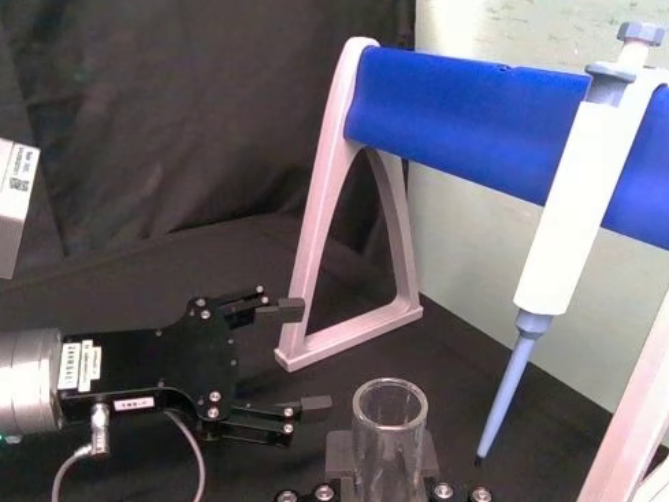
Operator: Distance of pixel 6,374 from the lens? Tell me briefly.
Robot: The estimated depth of pixel 6,374 from the camera is 27.5 centimeters.
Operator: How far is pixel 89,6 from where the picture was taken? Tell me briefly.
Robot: Pixel 89,6 lies at roughly 59.7 centimeters from the camera.
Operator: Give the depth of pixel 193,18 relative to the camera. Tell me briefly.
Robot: Measured from the camera, pixel 193,18 is 65.3 centimeters away.
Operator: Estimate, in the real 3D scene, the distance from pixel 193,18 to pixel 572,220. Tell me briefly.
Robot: As the crow flies, pixel 193,18 to pixel 572,220 is 55.5 centimeters.
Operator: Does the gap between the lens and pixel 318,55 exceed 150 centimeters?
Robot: no
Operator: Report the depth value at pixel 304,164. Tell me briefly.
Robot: Pixel 304,164 appears at a camera distance of 80.9 centimeters.
